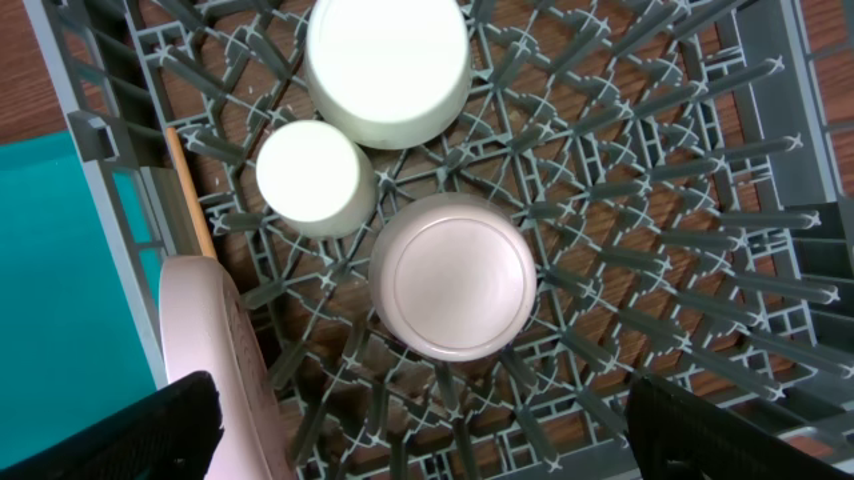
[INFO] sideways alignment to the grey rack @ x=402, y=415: 0.7 inches to the left
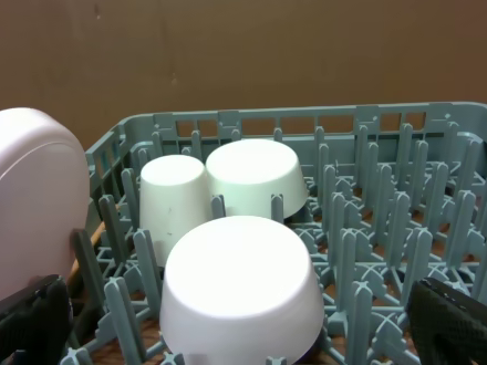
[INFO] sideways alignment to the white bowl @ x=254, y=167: 0.5 inches to the right
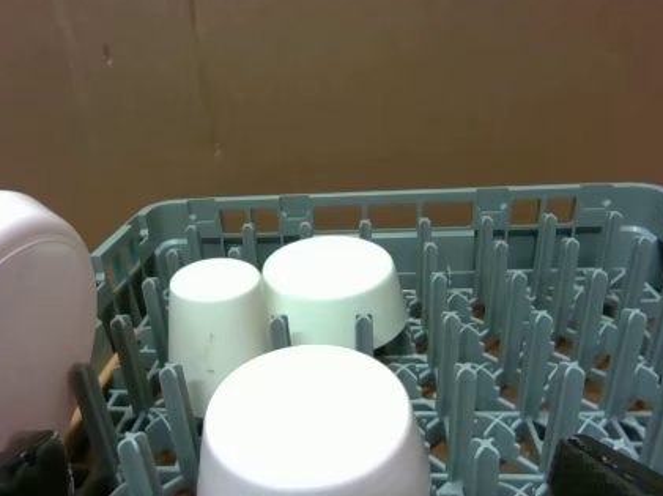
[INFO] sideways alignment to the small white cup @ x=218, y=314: 2.2 inches to the left
